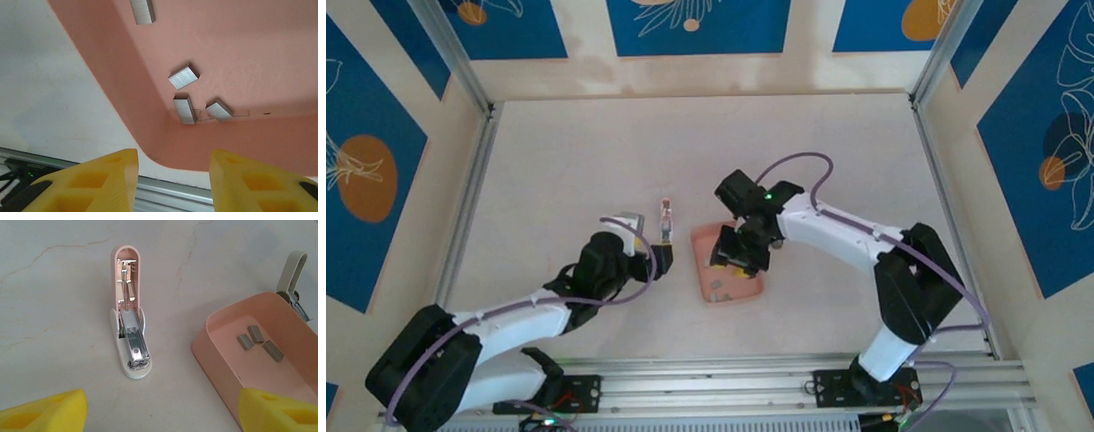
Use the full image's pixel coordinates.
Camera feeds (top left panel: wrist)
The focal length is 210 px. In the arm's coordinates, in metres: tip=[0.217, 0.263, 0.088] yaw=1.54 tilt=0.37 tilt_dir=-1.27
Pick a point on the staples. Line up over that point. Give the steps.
Staples: at (183, 76)
Where the gripper would land: (209, 77)
Gap right in the image ≈ -0.018 m
Gap up in the image ≈ -0.001 m
Image right, in the arm's axes = (cos(yaw), sin(yaw)) = (cos(1.54), sin(1.54)) = (0.031, 1.000)
Image up, in the arm's axes = (-sin(yaw), cos(yaw)) = (-1.000, 0.031)
Move = gap right × image right + gap up × image up = -0.018 × (0.031, 1.000) + (-0.001) × (-1.000, 0.031) = (0.000, -0.018) m
Goal = tip + move = (0.217, 0.263) + (0.000, -0.018) = (0.217, 0.245) m
Distance to move = √(0.000² + (-0.018)²) = 0.018 m
Lined up before moving (within 0.02 m)? 0.018 < 0.02, so yes
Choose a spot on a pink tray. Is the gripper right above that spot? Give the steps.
Pink tray: at (253, 34)
Where the gripper would land: (209, 77)
Gap right in the image ≈ 0.023 m
Gap up in the image ≈ 0.035 m
Image right, in the arm's axes = (cos(yaw), sin(yaw)) = (cos(1.54), sin(1.54)) = (0.031, 1.000)
Image up, in the arm's axes = (-sin(yaw), cos(yaw)) = (-1.000, 0.031)
Move = gap right × image right + gap up × image up = 0.023 × (0.031, 1.000) + 0.035 × (-1.000, 0.031) = (-0.034, 0.024) m
Goal = tip + move = (0.217, 0.263) + (-0.034, 0.024) = (0.183, 0.287) m
Distance to move = √((-0.034)² + 0.024²) = 0.042 m
Lined up (within 0.02 m)? 0.042 ≥ 0.02, so no
